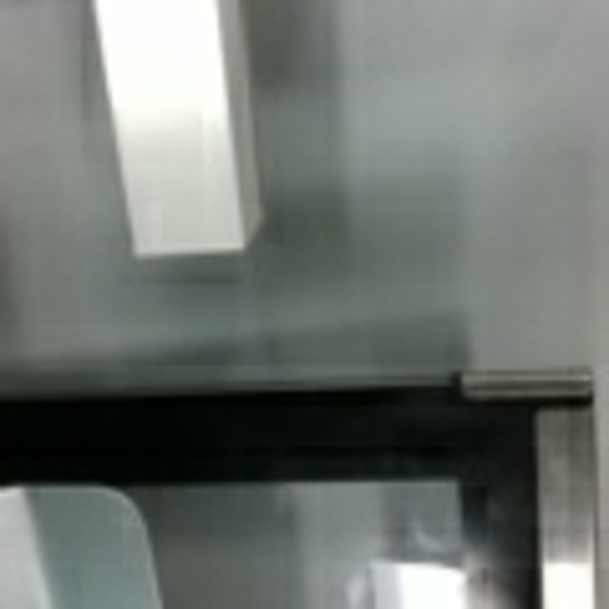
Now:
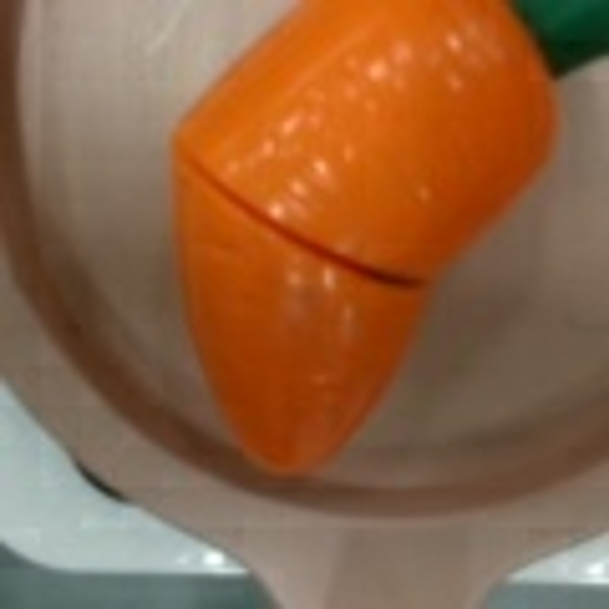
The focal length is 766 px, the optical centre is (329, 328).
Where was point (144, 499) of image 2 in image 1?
out of view
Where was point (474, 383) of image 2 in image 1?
out of view
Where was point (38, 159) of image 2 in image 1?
out of view
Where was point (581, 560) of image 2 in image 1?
out of view
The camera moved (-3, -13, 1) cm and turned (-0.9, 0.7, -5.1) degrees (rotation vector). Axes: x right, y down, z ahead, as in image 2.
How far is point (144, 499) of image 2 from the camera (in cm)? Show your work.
Match in image 1: out of view, so can't triangulate
Depth by eye ≈ 12.0 cm
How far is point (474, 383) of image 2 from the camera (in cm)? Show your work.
Match in image 1: out of view, so can't triangulate
Depth by eye ≈ 12.2 cm
